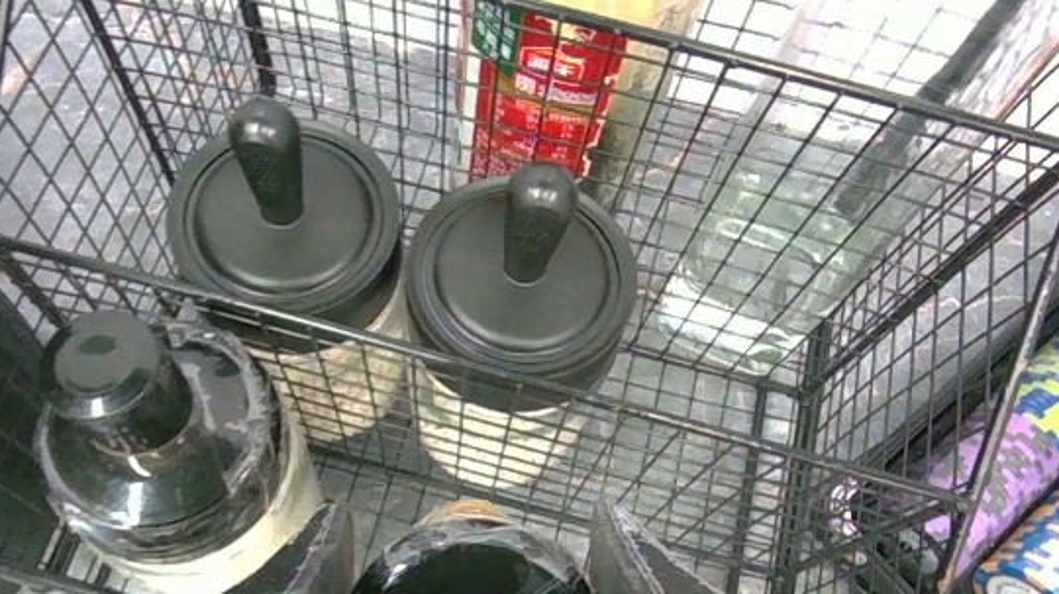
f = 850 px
After mirroring the image left-to-right, is the jar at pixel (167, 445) on the right or left side?
Right
Scanning the photo from the right edge inward, does the jar show up later than the round black lid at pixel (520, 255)?
Yes
A curtain is raised over the photo from its bottom edge. Which of the jar or the round black lid gets covered first?
The jar
